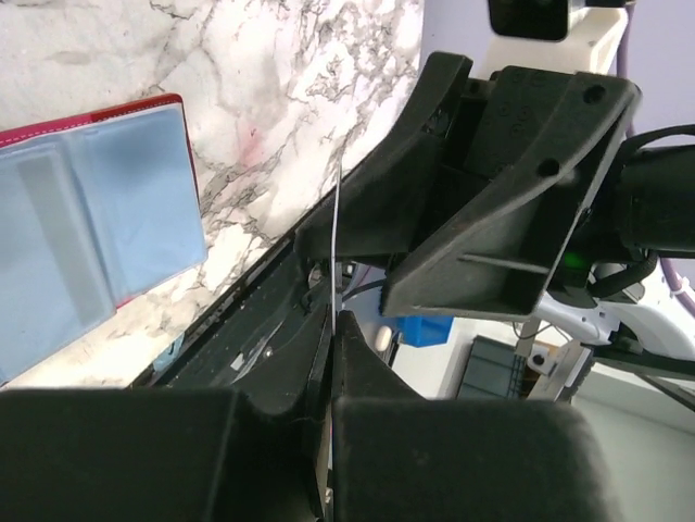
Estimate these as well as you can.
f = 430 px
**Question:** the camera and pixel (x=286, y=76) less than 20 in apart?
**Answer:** Yes

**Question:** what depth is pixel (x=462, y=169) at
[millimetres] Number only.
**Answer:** 206

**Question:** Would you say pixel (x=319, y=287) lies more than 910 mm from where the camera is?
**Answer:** No

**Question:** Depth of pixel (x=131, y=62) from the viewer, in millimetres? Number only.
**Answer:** 210

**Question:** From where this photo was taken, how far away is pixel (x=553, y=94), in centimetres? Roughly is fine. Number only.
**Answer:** 18

